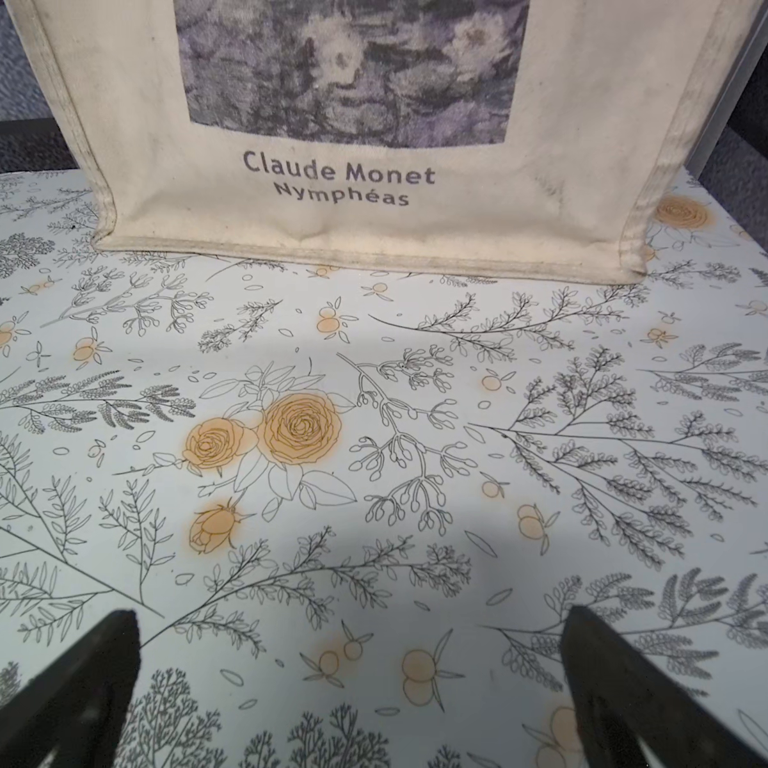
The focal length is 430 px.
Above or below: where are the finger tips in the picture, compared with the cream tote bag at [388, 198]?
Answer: Below.
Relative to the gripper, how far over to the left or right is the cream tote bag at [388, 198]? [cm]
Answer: right: 2.5
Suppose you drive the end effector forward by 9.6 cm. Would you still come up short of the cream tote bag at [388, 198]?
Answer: Yes.
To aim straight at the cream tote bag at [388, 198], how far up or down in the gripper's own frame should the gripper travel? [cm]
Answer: up: 6.7
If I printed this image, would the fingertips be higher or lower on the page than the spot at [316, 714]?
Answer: Higher.
